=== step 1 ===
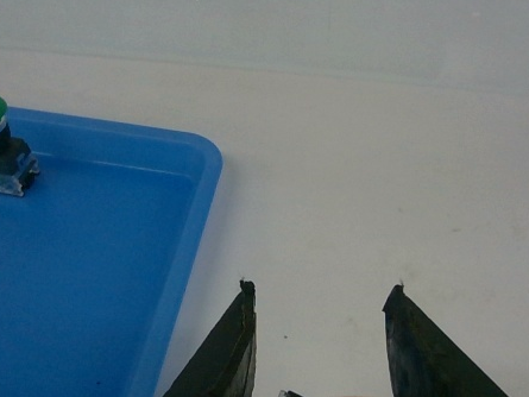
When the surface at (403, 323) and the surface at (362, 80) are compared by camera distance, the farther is the surface at (362, 80).
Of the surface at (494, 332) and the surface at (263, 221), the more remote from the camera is the surface at (263, 221).
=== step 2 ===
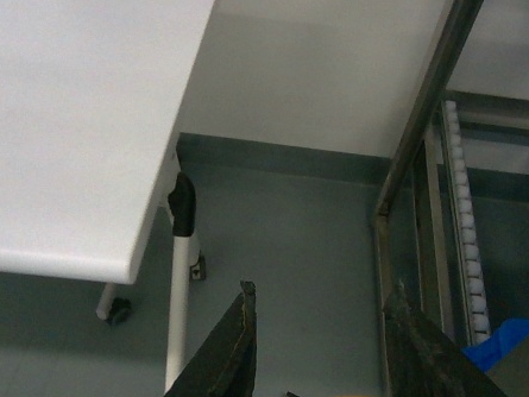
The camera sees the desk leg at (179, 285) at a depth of 79.6 centimetres.
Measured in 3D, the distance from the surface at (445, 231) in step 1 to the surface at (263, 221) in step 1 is 14.6 centimetres.
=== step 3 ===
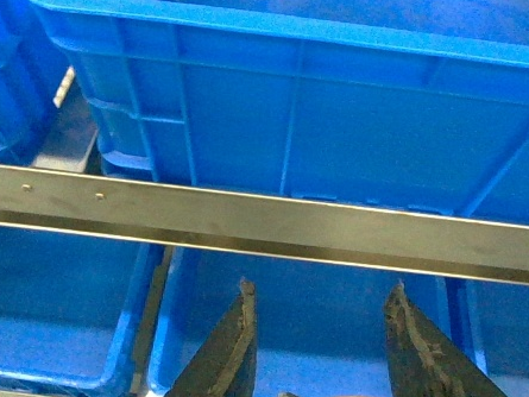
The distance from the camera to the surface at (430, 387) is 7.5 centimetres.
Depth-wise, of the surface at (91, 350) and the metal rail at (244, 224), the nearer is the metal rail at (244, 224).
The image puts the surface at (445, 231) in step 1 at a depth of 37.7 centimetres.
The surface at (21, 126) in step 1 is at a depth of 39.5 centimetres.
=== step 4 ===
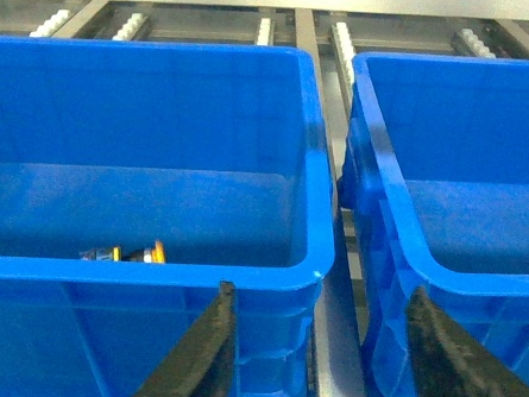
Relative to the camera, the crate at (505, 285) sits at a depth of 24.3 centimetres.
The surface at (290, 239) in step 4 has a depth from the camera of 49.3 centimetres.
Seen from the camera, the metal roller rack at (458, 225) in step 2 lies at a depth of 96.7 centimetres.
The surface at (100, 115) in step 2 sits 45.2 centimetres from the camera.
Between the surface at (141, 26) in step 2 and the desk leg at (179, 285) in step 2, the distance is 41.7 centimetres.
